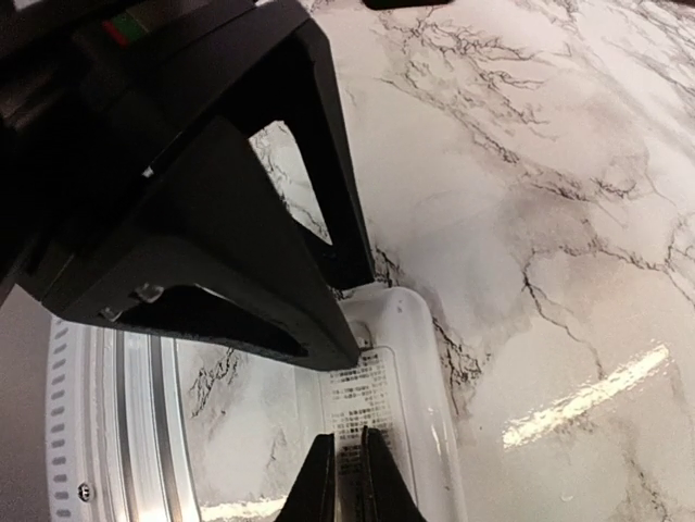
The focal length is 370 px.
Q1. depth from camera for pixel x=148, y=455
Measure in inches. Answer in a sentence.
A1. From the lens, pixel x=148, y=455 is about 5.6 inches away.

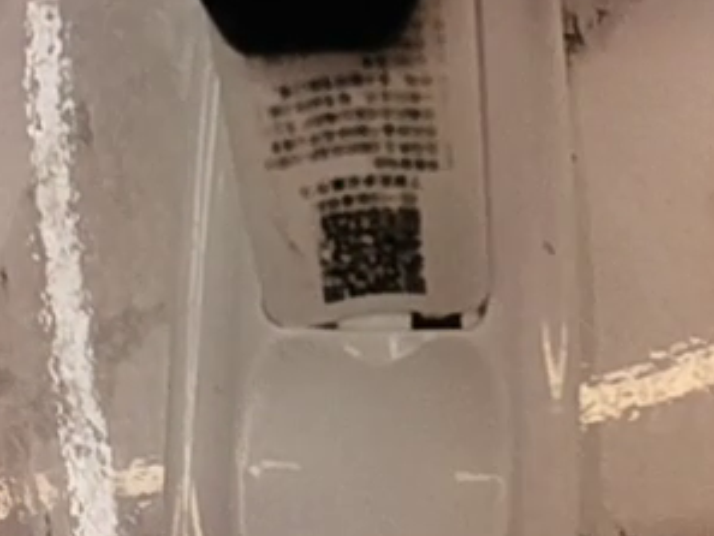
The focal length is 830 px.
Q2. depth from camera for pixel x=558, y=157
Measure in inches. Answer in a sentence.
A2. From the lens, pixel x=558, y=157 is about 4.1 inches away.

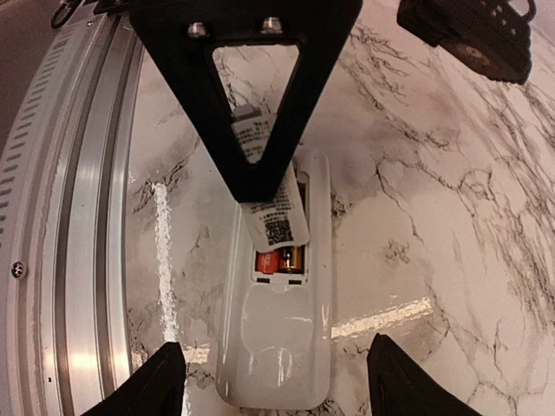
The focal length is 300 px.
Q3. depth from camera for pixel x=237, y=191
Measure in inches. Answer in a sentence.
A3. From the lens, pixel x=237, y=191 is about 4.3 inches away.

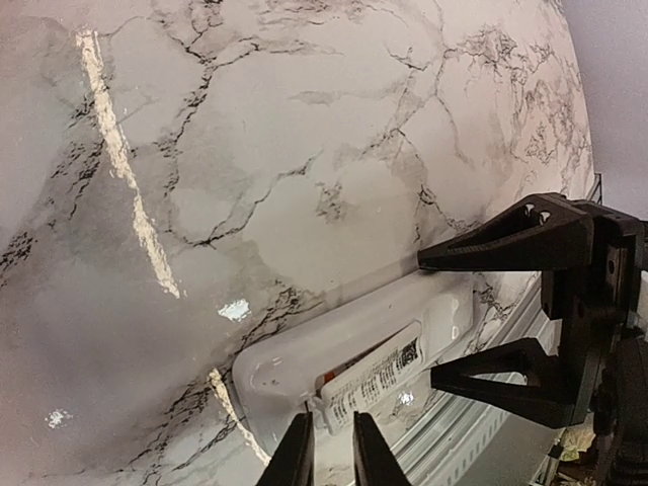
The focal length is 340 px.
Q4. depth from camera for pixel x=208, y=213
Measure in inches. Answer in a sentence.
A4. From the lens, pixel x=208, y=213 is about 4.1 inches away.

